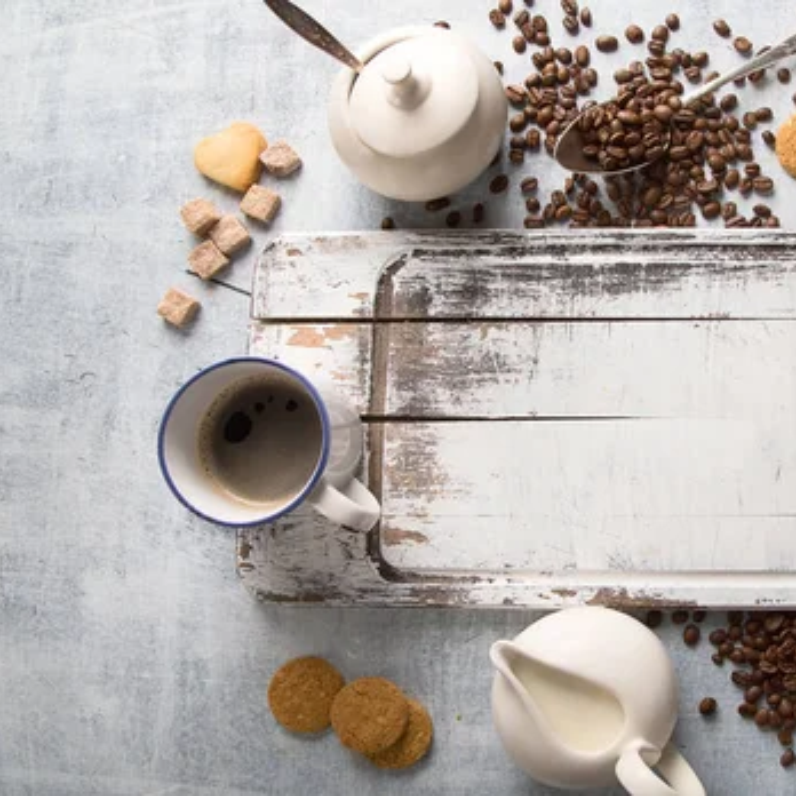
- the sugar bowl lid span across (cm): 6.3
- width of the white ceramic sugar bowl in scene (cm): 8.3
- the white distressed wooden tray distance from lens (cm): 77.2
- point-to-point distance the white ceramic sugar bowl @ 417,113–the white distressed wooden tray @ 678,417 (cm): 19.8
